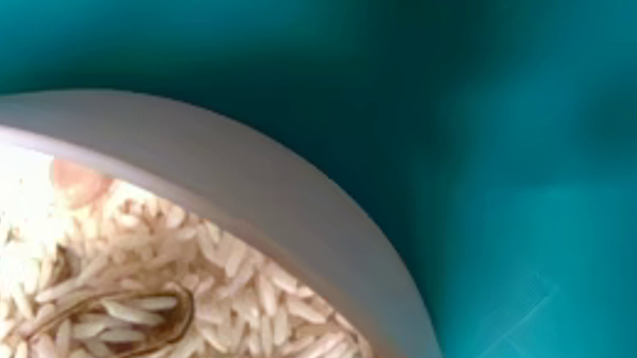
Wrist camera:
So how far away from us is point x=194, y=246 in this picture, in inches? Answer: 4.9in or so.
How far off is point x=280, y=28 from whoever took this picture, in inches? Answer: About 4.7in.
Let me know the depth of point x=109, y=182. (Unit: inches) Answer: Its depth is about 4.9in.
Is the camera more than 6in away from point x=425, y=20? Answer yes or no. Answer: No.
